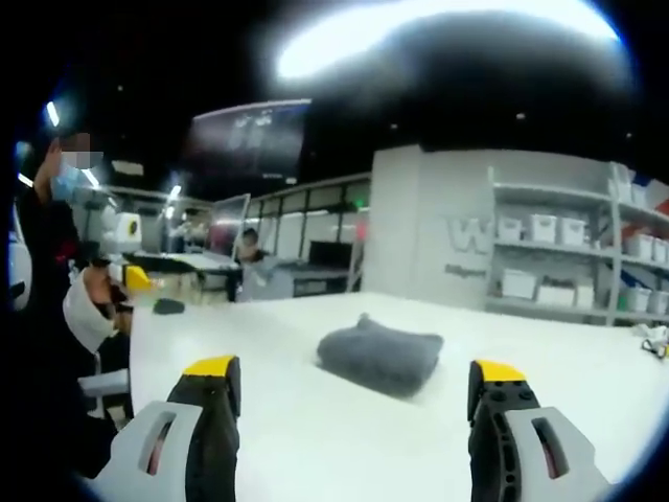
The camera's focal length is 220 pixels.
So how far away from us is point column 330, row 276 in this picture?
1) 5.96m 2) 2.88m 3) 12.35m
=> 2
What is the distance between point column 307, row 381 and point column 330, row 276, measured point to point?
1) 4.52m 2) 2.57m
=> 2
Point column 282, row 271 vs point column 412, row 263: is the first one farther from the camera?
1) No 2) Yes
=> 1
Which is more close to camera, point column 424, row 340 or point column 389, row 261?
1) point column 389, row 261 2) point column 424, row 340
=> 2
